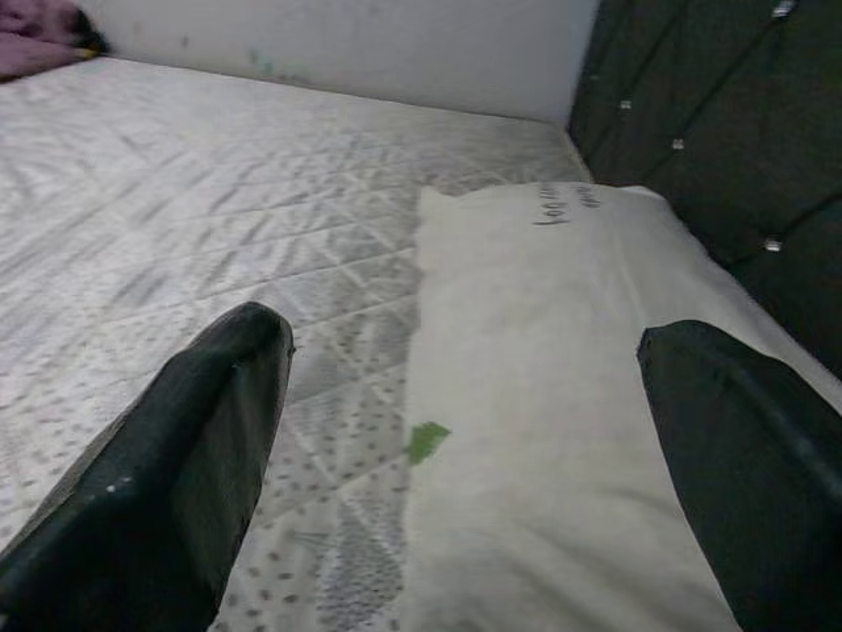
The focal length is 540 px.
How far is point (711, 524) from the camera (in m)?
0.081
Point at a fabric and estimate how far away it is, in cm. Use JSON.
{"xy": [547, 526], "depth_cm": 30.1}
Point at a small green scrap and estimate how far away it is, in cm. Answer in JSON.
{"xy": [428, 435], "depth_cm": 38.0}
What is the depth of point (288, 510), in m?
0.418
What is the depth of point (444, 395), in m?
0.398
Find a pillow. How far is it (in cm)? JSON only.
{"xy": [750, 437], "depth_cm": 7.1}
